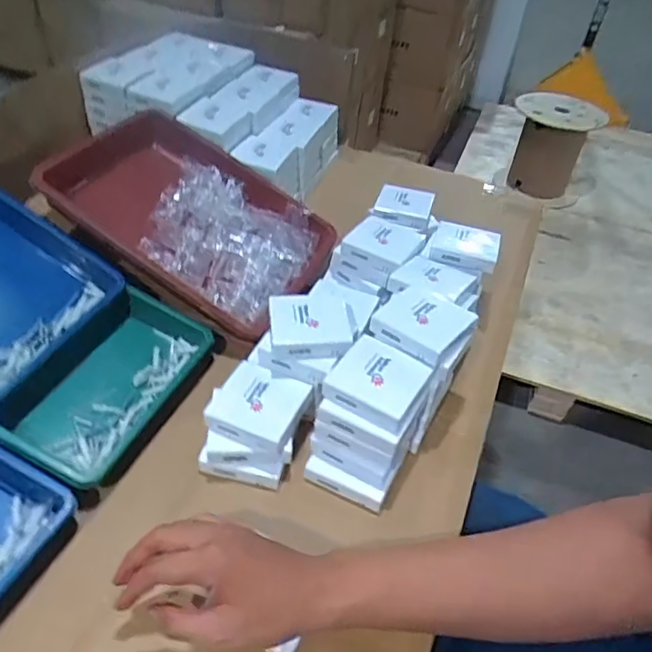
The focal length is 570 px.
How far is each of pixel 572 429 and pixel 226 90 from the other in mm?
1271

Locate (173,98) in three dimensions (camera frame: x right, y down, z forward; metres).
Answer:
(-0.220, -0.329, 0.822)

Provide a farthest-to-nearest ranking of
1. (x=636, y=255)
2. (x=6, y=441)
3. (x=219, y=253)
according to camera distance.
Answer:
1. (x=636, y=255)
2. (x=219, y=253)
3. (x=6, y=441)

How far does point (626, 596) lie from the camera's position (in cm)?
40.1

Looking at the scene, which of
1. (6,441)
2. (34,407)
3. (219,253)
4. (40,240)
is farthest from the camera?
(219,253)

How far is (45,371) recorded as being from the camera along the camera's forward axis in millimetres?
631

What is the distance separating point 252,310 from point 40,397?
0.273 m

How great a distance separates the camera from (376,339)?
0.604 m

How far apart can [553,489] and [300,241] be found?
1.033m

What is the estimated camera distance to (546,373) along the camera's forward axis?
162.6cm

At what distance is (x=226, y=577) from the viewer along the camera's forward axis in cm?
40.1

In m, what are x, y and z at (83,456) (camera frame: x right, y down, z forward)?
(-0.246, 0.132, 0.578)

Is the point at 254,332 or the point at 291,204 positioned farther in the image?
the point at 291,204

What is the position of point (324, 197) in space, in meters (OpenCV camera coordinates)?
(-0.004, -0.280, 1.236)

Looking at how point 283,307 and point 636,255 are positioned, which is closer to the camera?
point 283,307

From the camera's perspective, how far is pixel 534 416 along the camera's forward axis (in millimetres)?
1589

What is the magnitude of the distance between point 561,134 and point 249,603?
7.061 feet

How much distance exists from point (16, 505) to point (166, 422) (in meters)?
0.213

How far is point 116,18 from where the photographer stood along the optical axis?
122.9cm

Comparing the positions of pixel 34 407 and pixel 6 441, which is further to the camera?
pixel 34 407

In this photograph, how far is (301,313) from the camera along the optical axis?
2.045ft

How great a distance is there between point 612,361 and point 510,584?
4.738 ft

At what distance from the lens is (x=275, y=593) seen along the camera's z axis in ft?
1.328
